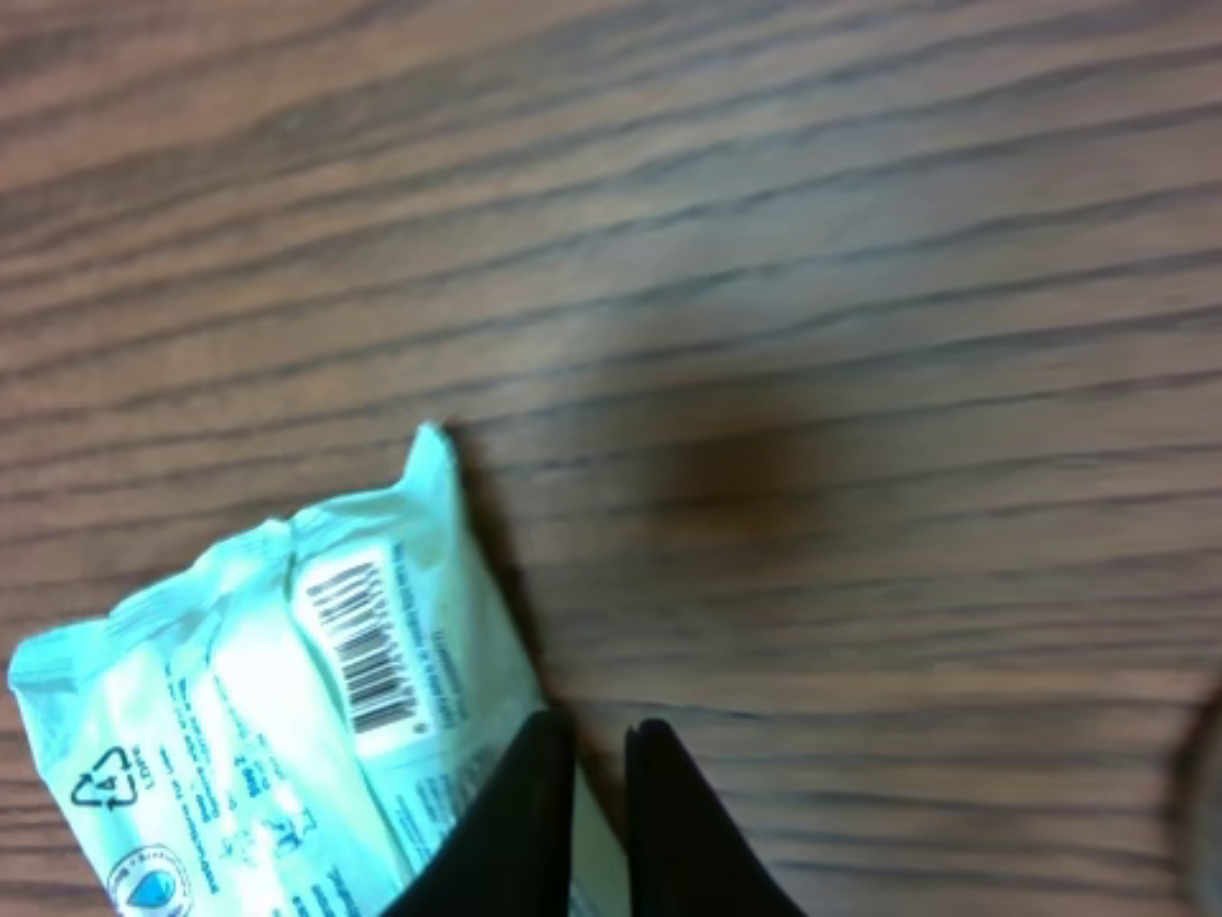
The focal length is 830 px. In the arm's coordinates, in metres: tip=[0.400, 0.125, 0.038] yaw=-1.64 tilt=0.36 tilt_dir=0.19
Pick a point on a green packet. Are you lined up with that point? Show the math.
Green packet: pixel (271, 717)
Spot straight below the gripper: (628, 639)
Error right in the picture ≈ -0.052 m
Error up in the picture ≈ -0.007 m
Picture right, in the arm's axes = (cos(yaw), sin(yaw)) = (cos(-1.64), sin(-1.64)) = (-0.069, -0.998)
Picture up, in the arm's axes = (-sin(yaw), cos(yaw)) = (0.998, -0.069)
Move = error right × picture right + error up × picture up = -0.052 × (-0.069, -0.998) + (-0.007) × (0.998, -0.069) = (-0.003, 0.052) m
Target = tip + move = (0.400, 0.125) + (-0.003, 0.052) = (0.397, 0.177) m
Length of the move = √((-0.003)² + 0.052²) = 0.052 m
Lined up (within 0.02 m)? 0.052 ≥ 0.02, so no
